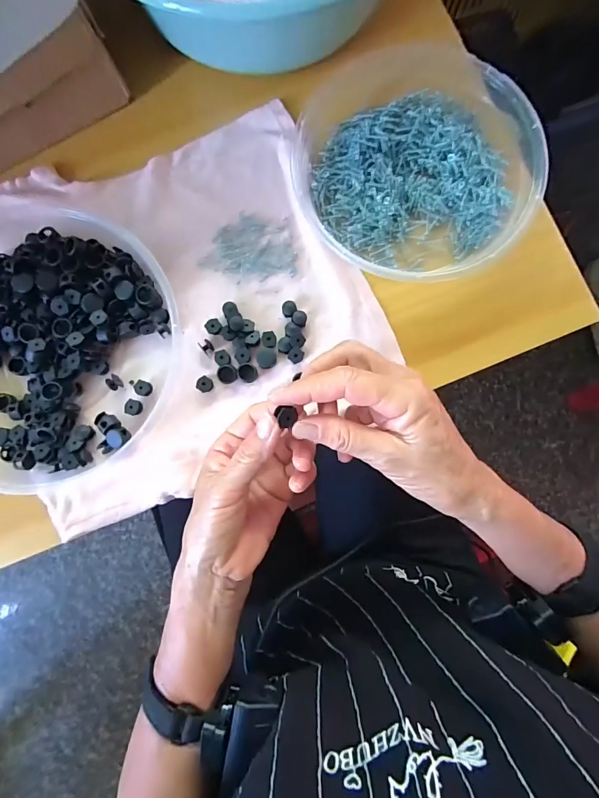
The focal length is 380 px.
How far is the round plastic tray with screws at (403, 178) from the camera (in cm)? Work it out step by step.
Edge pixels: (290, 161), (549, 161)
Real size ≈ 22.4 cm
Size in pixels = 549 − 290 = 259 px
Distance = focal length × real size ÷ size in pixels = 380 × 22.4 ÷ 259 = 32.9 cm
